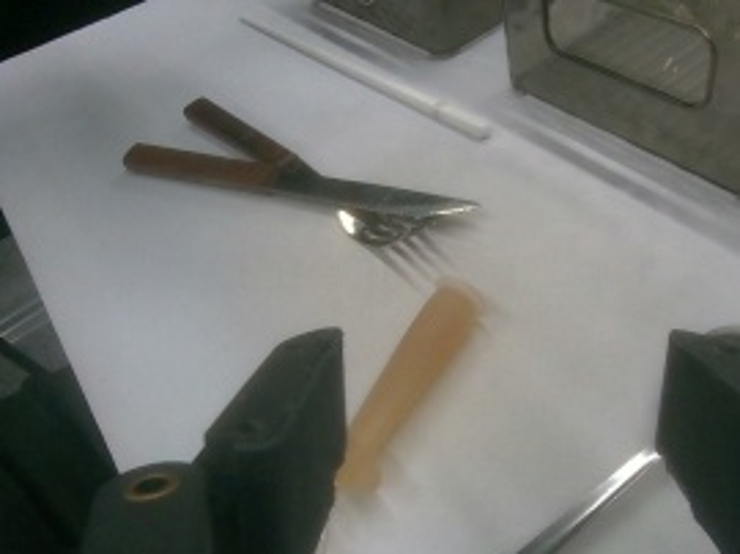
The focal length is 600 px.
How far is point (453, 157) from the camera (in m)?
0.284
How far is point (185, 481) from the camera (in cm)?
6.7
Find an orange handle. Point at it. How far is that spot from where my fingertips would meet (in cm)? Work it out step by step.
Where the fingertips would meet: pixel (496, 364), depth ~ 11.2 cm
Orange handle: pixel (434, 335), depth ~ 20.4 cm
Forward = object depth - fingertip depth = 20.4 - 11.2 = 9.2 cm
Right of the fingertips ~ -1.4 cm
Down from the fingertips ~ -0.4 cm
Straight-line distance = sqrt(forward**2 + right**2 + down**2) = sqrt(9.2**2 + (-1.4)**2 + (-0.4)**2) = 9.3 cm
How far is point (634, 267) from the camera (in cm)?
22.6
